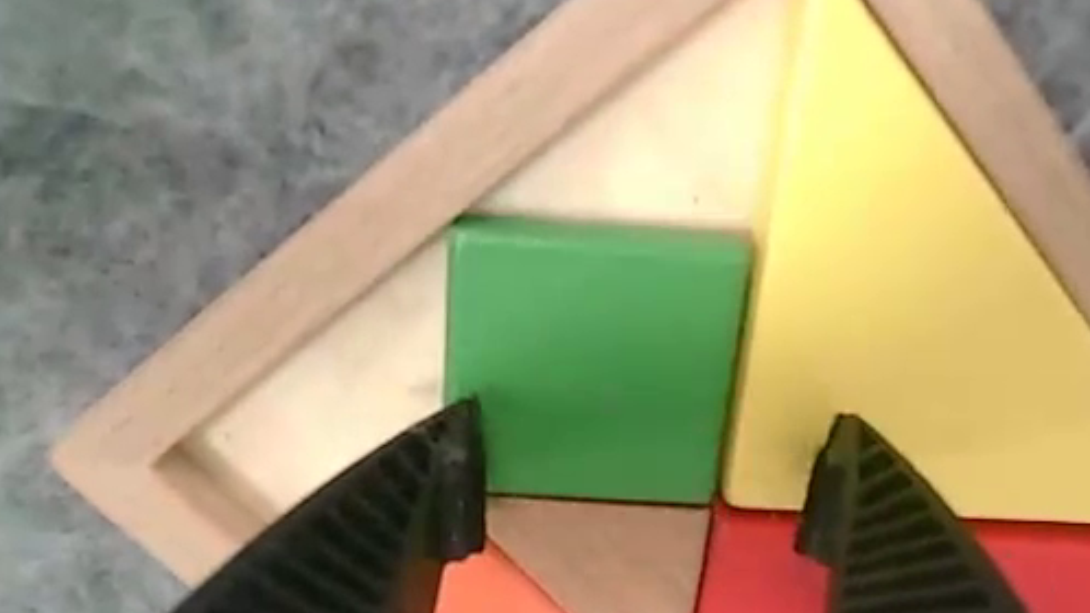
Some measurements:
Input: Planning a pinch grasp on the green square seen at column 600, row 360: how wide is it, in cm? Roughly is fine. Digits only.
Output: 4
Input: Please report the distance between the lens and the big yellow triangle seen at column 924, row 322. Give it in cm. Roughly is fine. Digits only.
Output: 13
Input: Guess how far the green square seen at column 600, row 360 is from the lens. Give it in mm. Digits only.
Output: 127
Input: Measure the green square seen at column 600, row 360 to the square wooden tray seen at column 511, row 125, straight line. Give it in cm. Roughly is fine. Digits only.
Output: 3
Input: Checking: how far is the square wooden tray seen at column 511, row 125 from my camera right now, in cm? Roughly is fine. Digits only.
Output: 12
